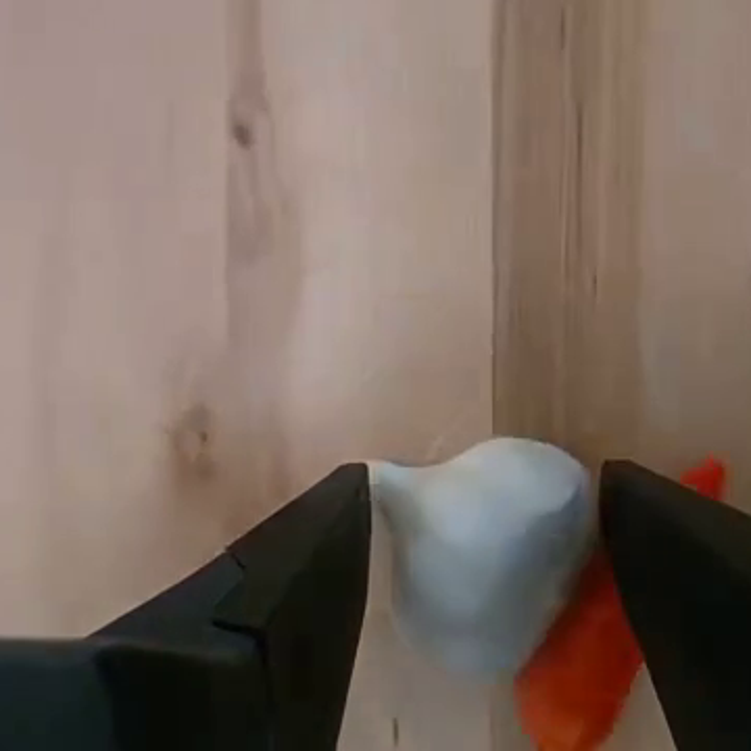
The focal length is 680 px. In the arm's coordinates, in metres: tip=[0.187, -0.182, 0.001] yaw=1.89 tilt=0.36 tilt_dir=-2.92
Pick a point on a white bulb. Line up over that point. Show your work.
White bulb: pixel (480, 553)
Going straight down, the gripper lands at: (480, 500)
Error right in the image ~ 0.000 m
Error up in the image ~ -0.007 m
Image right, in the arm's axes = (cos(yaw), sin(yaw)) = (cos(1.89), sin(1.89)) = (-0.314, 0.949)
Image up, in the arm's axes = (-sin(yaw), cos(yaw)) = (-0.949, -0.314)
Move = error right * image right + error up * image up = 0.000 * (-0.314, 0.949) + (-0.007) * (-0.949, -0.314) = (0.007, 0.002) m
Target = tip + move = (0.187, -0.182) + (0.007, 0.002) = (0.194, -0.180) m
Distance to move = sqrt(0.007**2 + 0.002**2) = 0.007 m
Lined up to begin with (within 0.02 m)? 0.007 < 0.02, so yes
